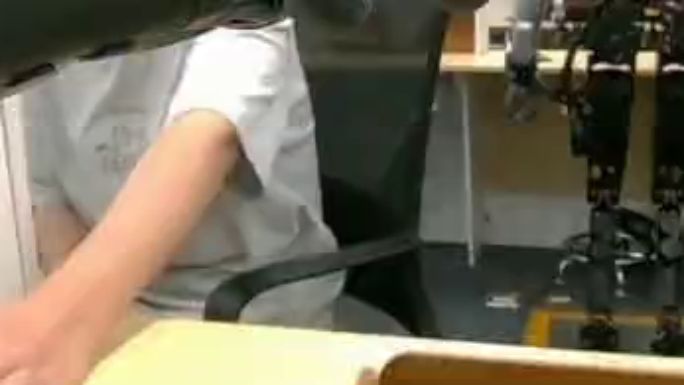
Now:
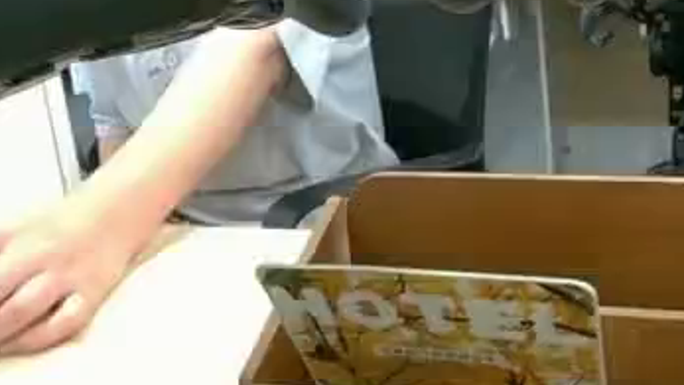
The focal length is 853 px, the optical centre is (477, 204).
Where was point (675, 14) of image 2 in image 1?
[595, 98]
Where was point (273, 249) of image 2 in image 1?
[230, 344]
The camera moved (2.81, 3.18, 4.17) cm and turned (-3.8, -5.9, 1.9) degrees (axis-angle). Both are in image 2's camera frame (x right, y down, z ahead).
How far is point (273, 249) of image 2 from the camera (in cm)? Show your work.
Same point in image 1: (230, 344)
Lens distortion: small
With the camera's turn undone = (230, 344) rotated by (3.8, 5.9, -1.9) degrees = (328, 290)
Parallax in x = 328 - 273 = 55 px
Pixels from centre = 328 - 477 = -149 px
Depth = (focal length × move right - pixels from centre × move ahead) / parallax = (853 × 2.81 - (-149) × 4.17) / 55 = (2396.93 - (-621.33)) / 55 = 3018.26 / 55 = 54.9 cm
